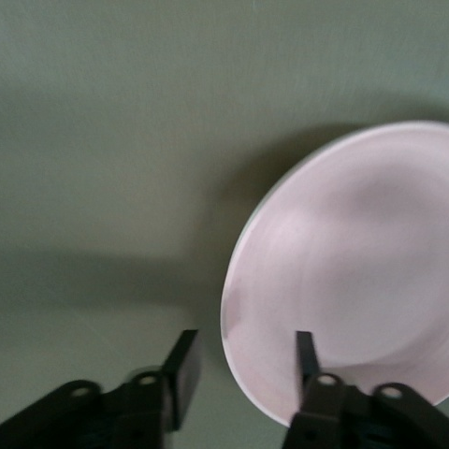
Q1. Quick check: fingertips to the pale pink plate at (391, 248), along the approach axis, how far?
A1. Approximately 6 centimetres.

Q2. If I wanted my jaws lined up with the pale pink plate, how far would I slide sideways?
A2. Right: 8 centimetres.

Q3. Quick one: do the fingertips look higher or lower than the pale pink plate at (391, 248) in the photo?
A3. Lower.

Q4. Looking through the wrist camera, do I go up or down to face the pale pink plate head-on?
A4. Up.

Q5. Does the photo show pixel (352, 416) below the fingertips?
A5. Yes.

